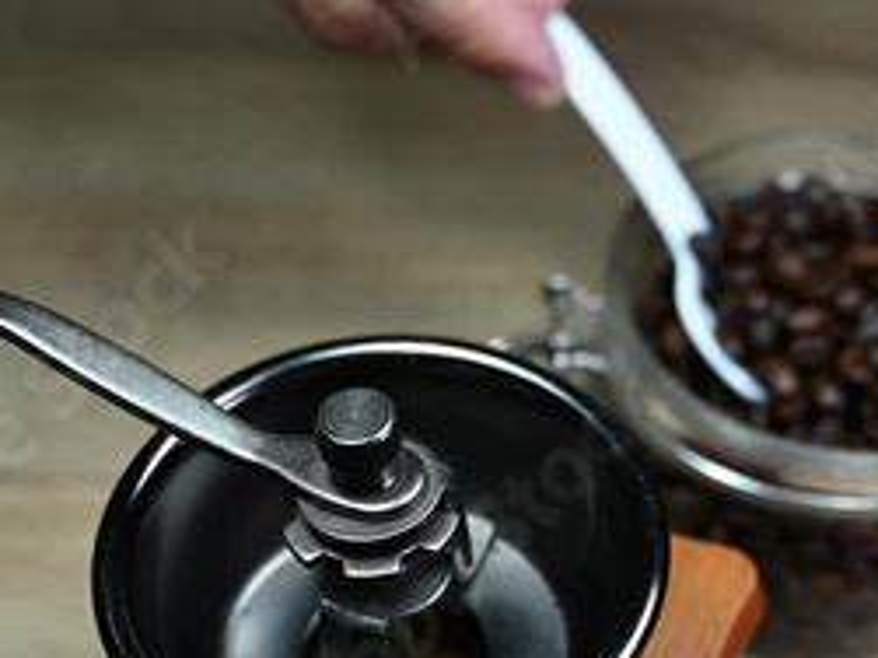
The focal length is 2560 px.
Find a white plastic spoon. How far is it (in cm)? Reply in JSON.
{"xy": [648, 187], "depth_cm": 56.3}
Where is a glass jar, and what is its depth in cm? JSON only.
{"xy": [816, 498], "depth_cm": 53.9}
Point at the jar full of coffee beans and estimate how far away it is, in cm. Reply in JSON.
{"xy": [851, 386], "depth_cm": 54.8}
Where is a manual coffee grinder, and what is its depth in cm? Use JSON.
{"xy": [337, 624], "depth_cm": 44.2}
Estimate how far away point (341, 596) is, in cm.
43.8
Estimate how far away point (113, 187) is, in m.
0.66
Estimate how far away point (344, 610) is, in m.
0.44
